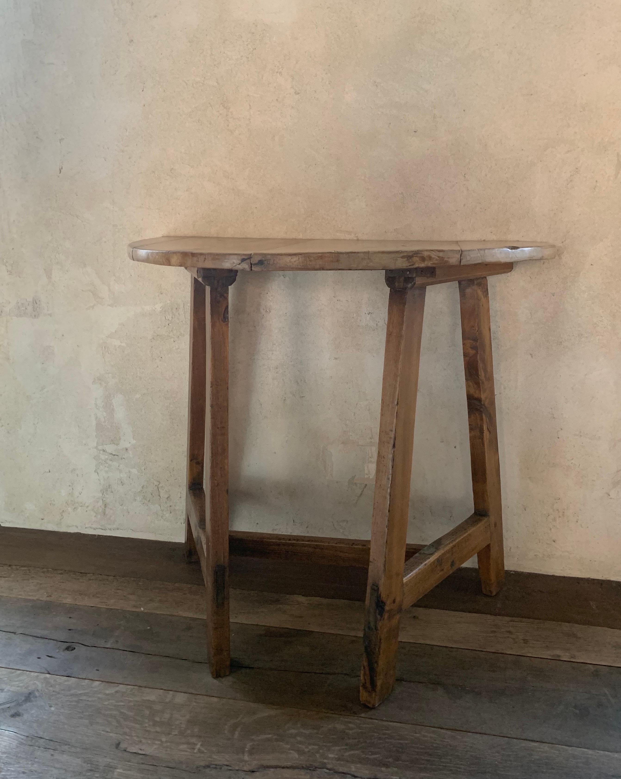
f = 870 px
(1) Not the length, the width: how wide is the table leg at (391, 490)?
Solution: 0.06m
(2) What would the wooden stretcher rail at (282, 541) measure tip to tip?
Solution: 0.49m
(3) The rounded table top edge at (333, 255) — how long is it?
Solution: 0.69m
